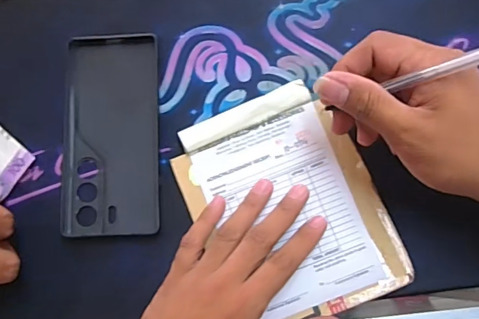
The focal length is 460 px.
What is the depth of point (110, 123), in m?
0.363
